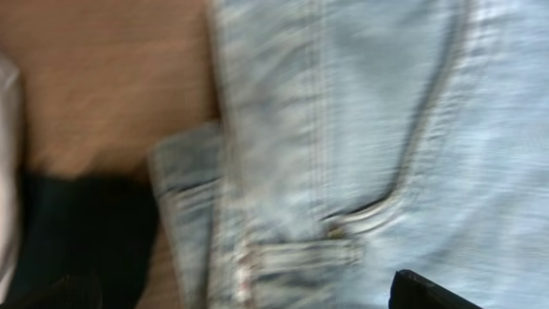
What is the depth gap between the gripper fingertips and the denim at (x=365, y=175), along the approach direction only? ~87 millimetres.
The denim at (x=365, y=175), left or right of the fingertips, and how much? Right: 69 millimetres.
